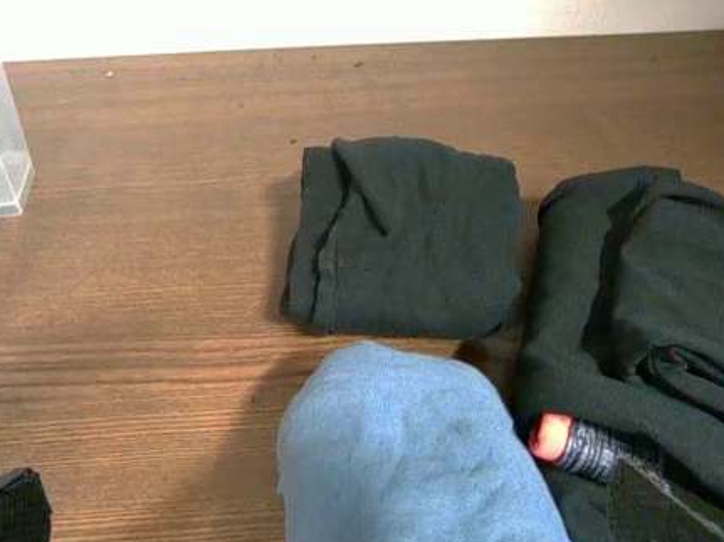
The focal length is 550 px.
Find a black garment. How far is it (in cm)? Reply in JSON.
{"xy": [402, 259], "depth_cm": 27.6}
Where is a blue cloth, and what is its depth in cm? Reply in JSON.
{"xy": [424, 519], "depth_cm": 15.4}
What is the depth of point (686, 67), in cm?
52.6
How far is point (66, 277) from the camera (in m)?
0.33
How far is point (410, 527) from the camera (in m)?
0.15
